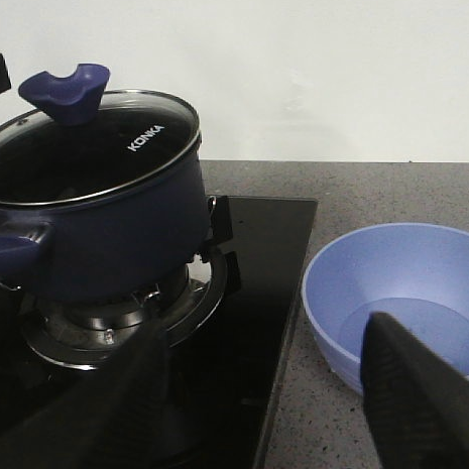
[request] What's the actual width across the blue handle at (69, 100)?
[reply] 3.4 centimetres
[request] What is the distance between the camera and the pot at (87, 194)?
[reply] 30.6 centimetres
